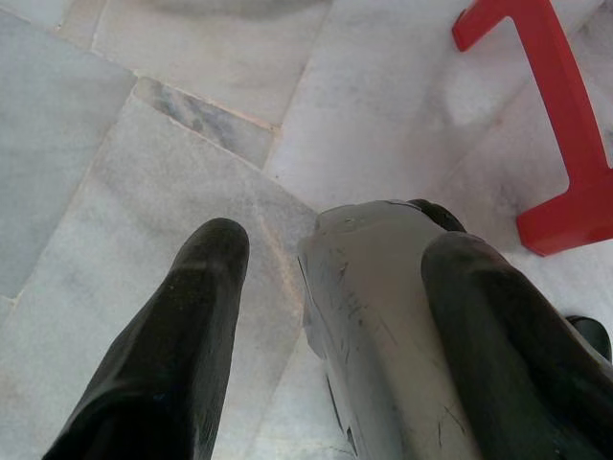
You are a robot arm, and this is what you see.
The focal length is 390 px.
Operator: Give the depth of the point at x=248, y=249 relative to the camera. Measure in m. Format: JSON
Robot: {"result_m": 0.099}
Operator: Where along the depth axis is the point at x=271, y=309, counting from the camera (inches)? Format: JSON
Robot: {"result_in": 19.1}
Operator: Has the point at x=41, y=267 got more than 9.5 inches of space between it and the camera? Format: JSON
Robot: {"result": true}
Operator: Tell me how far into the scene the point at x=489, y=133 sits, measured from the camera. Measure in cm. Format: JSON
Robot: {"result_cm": 51.9}
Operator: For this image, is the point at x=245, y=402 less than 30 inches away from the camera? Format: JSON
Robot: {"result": true}
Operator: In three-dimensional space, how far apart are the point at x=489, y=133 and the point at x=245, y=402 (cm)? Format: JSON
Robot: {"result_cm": 47.0}
